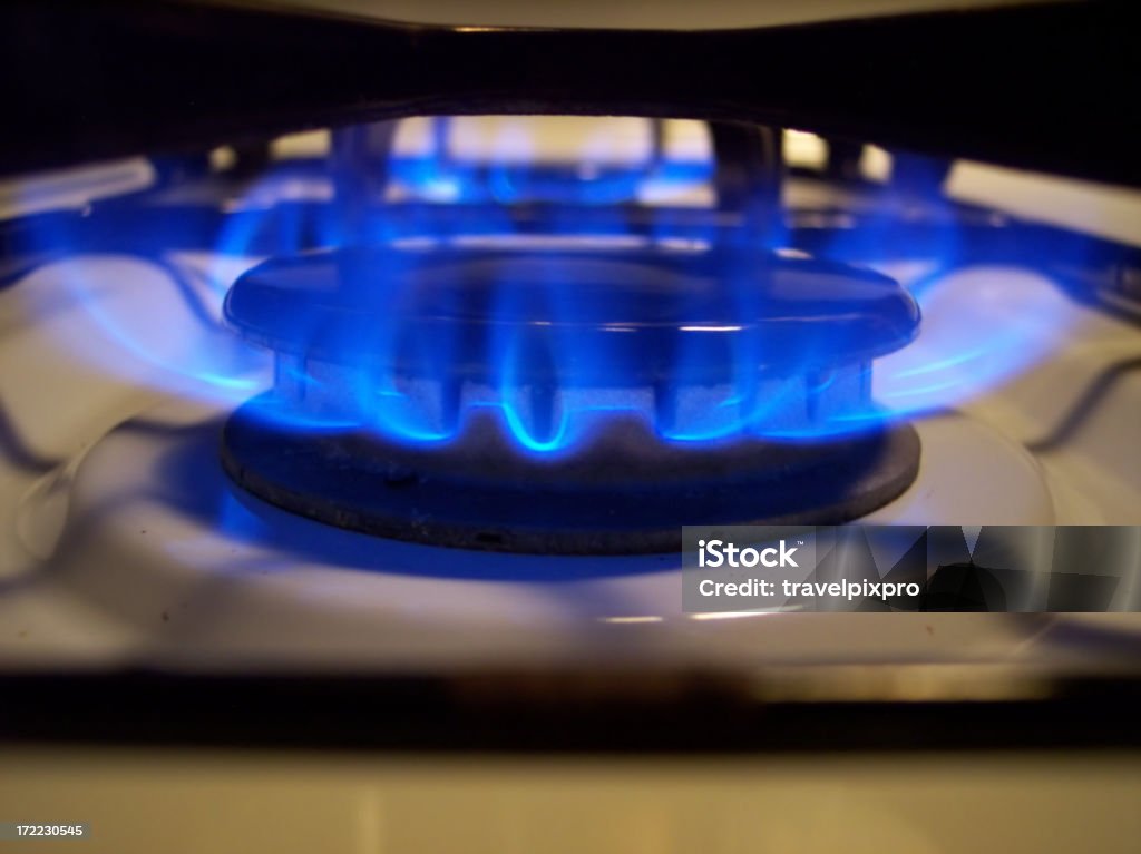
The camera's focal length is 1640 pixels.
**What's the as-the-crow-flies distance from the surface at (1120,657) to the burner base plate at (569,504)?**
0.06 meters.

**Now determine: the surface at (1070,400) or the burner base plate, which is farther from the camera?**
The surface at (1070,400).

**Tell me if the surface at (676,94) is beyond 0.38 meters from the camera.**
No.

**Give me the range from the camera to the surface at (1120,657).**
0.16 meters.

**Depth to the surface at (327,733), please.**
0.14 meters.

